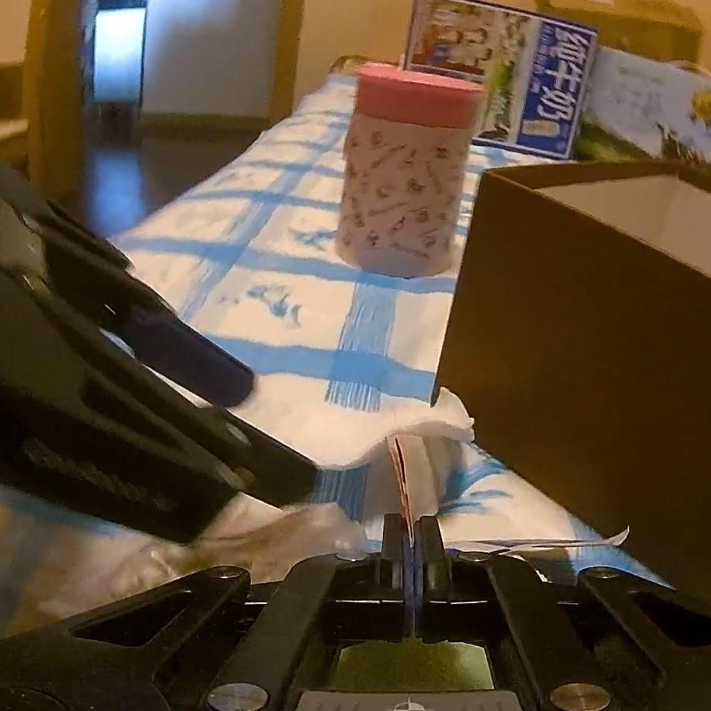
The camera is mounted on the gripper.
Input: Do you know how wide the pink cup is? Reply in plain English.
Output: Edge to edge, the pink cup spans 3.0 inches.
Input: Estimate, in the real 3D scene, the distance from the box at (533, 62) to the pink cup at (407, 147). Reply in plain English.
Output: The straight-line distance between the box at (533, 62) and the pink cup at (407, 147) is 21.9 inches.
